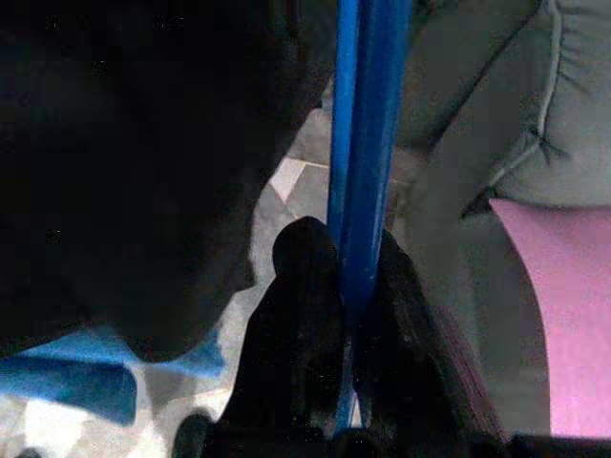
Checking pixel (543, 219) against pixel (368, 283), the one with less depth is pixel (368, 283).
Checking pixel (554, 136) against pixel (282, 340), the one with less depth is pixel (282, 340).
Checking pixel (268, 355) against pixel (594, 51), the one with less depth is pixel (268, 355).
